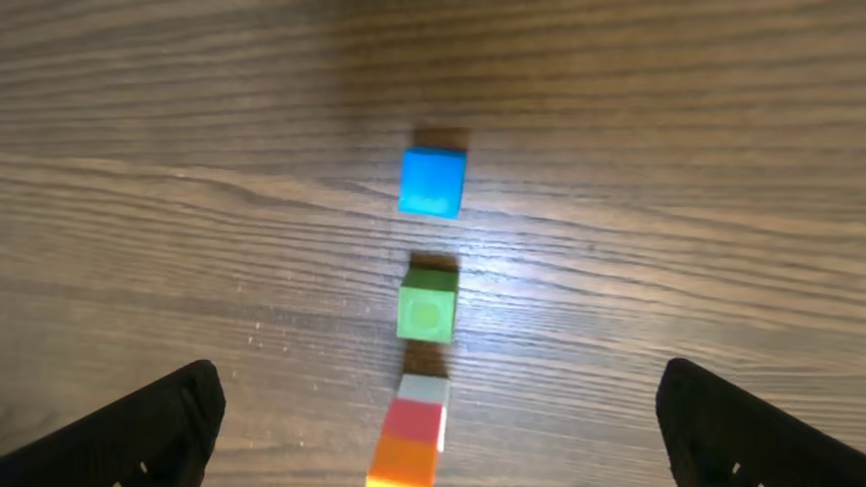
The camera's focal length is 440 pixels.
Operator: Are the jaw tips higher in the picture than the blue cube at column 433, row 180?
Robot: no
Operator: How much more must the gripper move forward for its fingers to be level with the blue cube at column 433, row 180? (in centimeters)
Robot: 10.8
